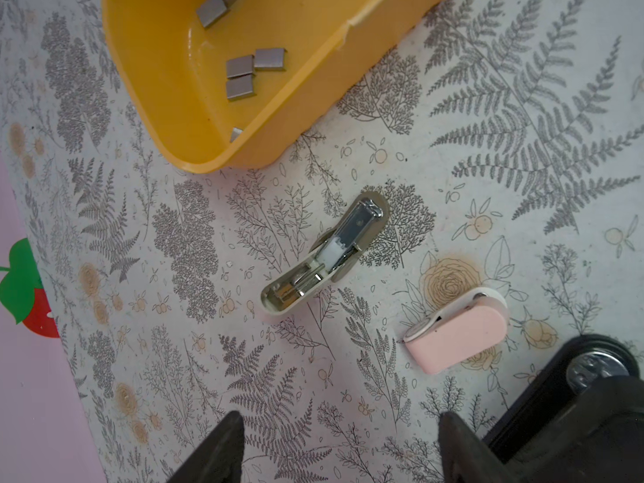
(1) Which one is more distant from the lens: the yellow tray near (275, 16) or the pink stapler near (466, 327)?
Solution: The yellow tray
(2) How long is it, the pink stapler near (466, 327)?
Solution: 6.1cm
(3) Let's figure out how wide the pink stapler near (466, 327) is.
Solution: 3.5cm
